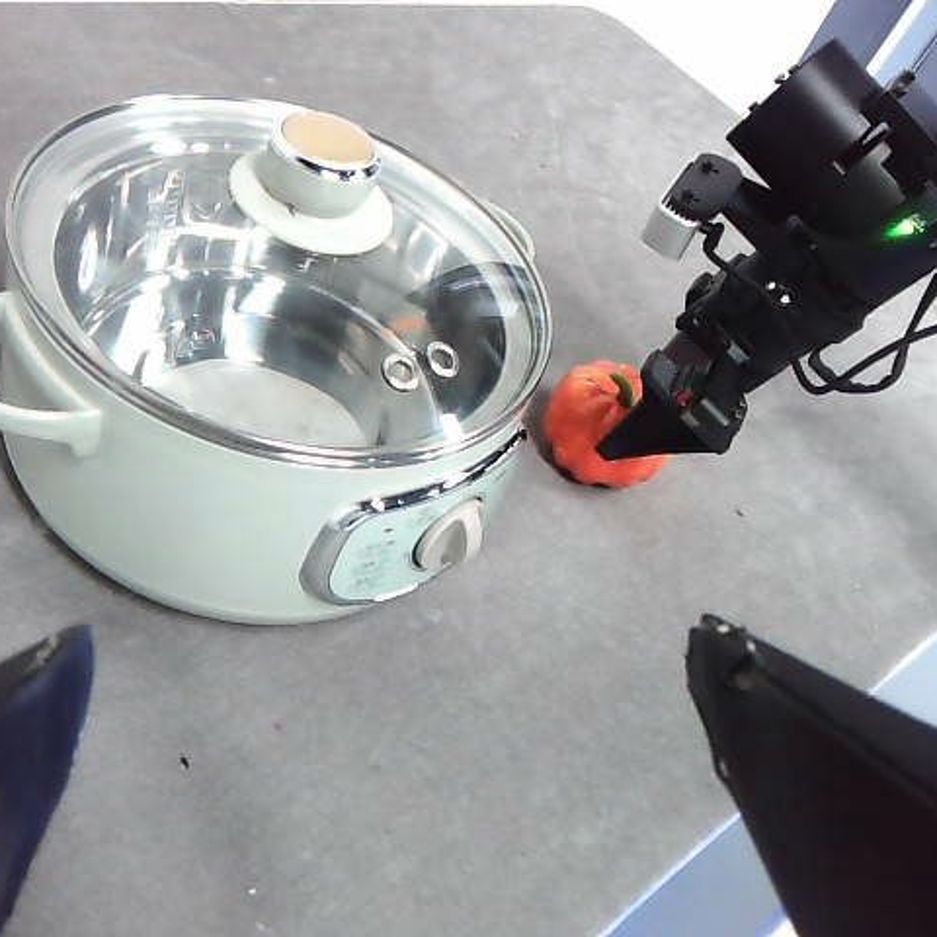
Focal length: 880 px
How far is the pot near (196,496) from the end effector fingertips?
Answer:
approximately 222 millimetres
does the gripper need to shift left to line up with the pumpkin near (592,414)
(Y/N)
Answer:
N
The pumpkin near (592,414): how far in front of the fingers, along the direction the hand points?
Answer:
approximately 391 millimetres
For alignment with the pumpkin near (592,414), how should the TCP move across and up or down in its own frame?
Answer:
right: 118 millimetres, down: 82 millimetres
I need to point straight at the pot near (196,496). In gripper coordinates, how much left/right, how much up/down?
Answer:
left: 76 millimetres, down: 57 millimetres
